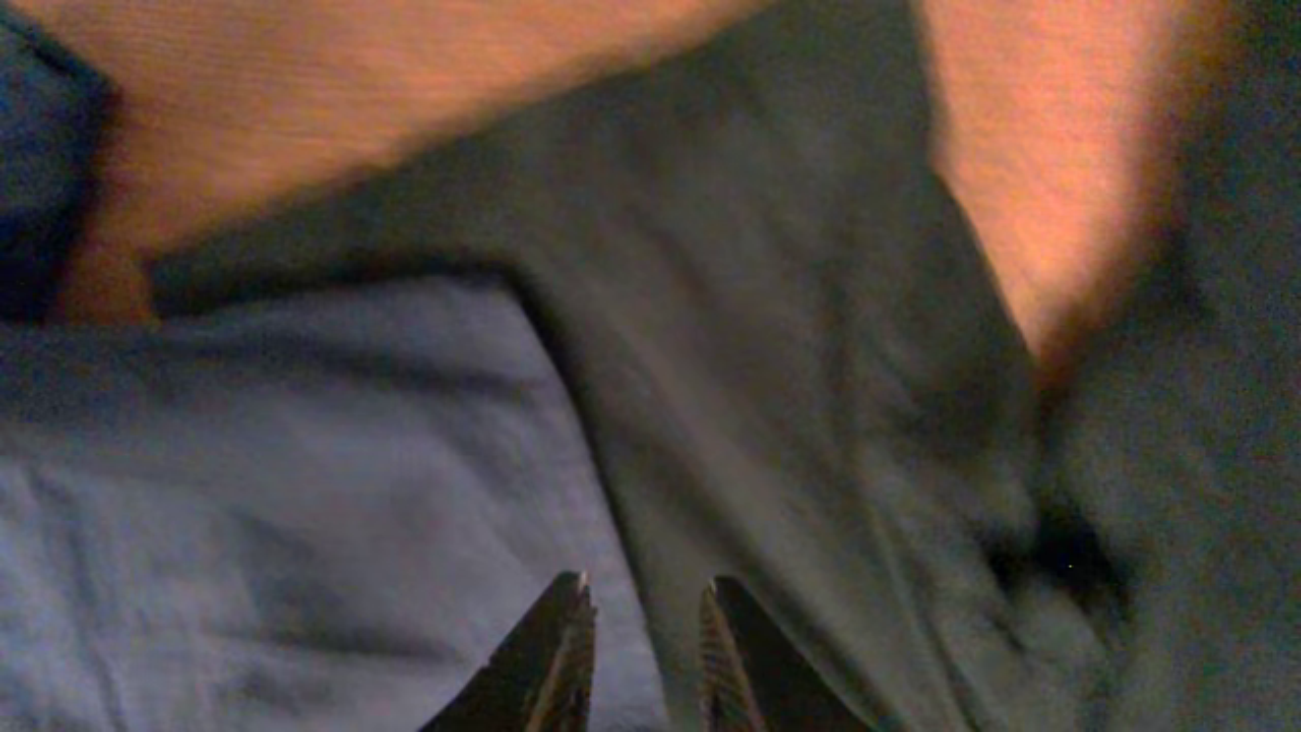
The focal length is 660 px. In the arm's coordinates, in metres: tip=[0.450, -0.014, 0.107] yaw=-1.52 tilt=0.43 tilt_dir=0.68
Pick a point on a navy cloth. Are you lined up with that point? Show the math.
Navy cloth: pixel (51, 88)
Going straight down, the gripper lands at: (743, 445)
Offset right in the image ≈ -0.281 m
Offset up in the image ≈ 0.131 m
Image right, in the arm's axes = (cos(yaw), sin(yaw)) = (cos(-1.52), sin(-1.52)) = (0.051, -0.999)
Image up, in the arm's axes = (-sin(yaw), cos(yaw)) = (0.999, 0.051)
Move = offset right × image right + offset up × image up = -0.281 × (0.051, -0.999) + 0.131 × (0.999, 0.051) = (0.117, 0.287) m
Target = tip + move = (0.450, -0.014) + (0.117, 0.287) = (0.567, 0.273) m
Distance to move = √(0.117² + 0.287²) = 0.310 m
Lined up (within 0.02 m)? 0.310 ≥ 0.02, so no
